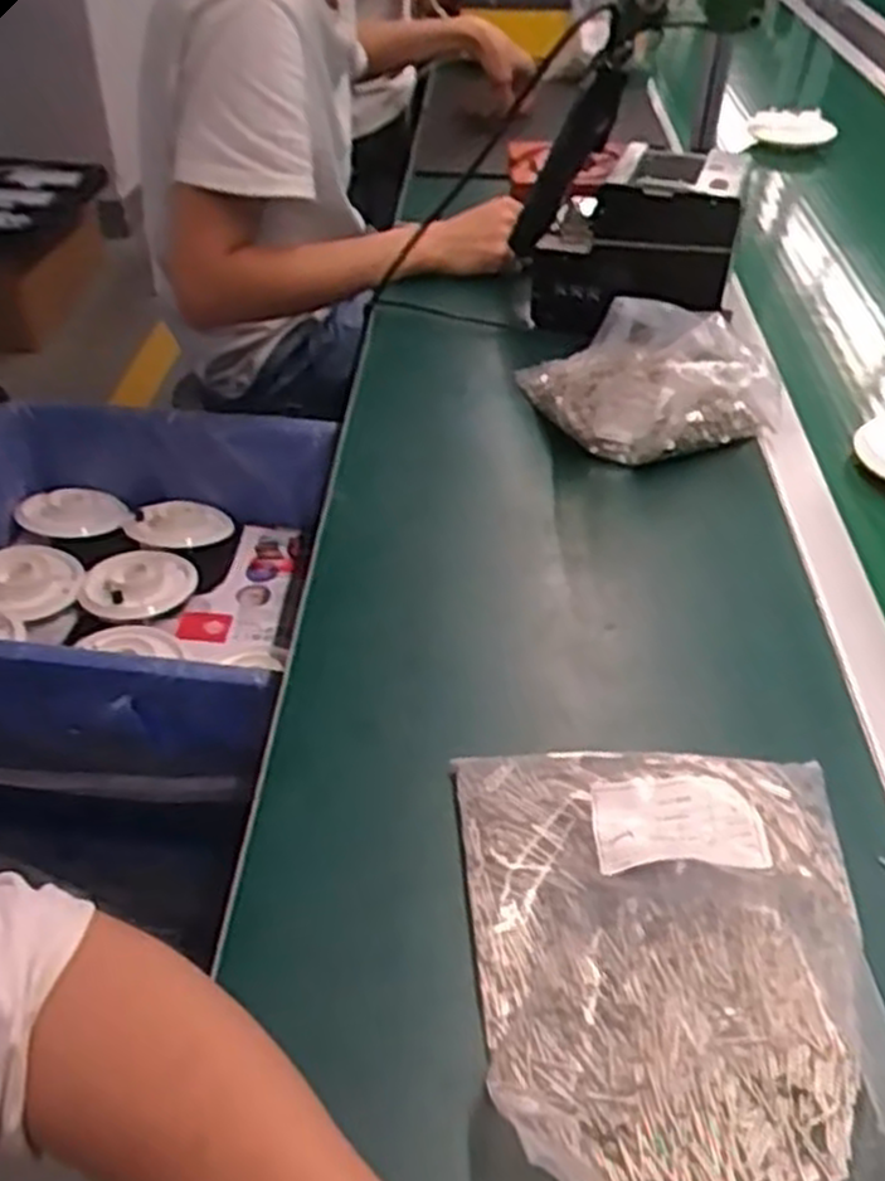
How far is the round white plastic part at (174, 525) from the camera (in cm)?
113.1
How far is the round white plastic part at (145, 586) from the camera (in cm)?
106.5
